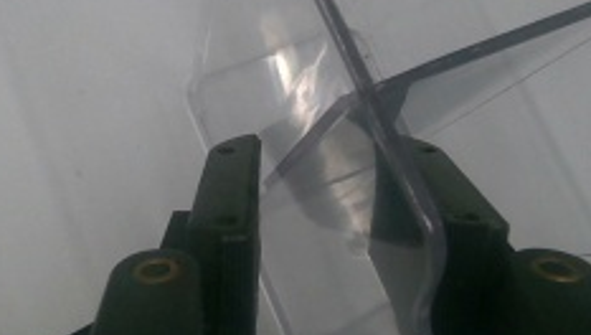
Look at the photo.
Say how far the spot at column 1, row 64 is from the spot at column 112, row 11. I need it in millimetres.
36 millimetres.
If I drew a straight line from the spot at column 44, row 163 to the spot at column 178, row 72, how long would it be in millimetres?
46 millimetres.
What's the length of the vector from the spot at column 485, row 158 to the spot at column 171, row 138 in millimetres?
101 millimetres.
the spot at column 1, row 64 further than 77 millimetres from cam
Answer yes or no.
Yes.
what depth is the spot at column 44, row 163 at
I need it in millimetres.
147 millimetres.
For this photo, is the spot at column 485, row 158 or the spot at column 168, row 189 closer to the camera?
The spot at column 168, row 189.
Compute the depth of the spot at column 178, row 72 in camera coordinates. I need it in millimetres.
163 millimetres.
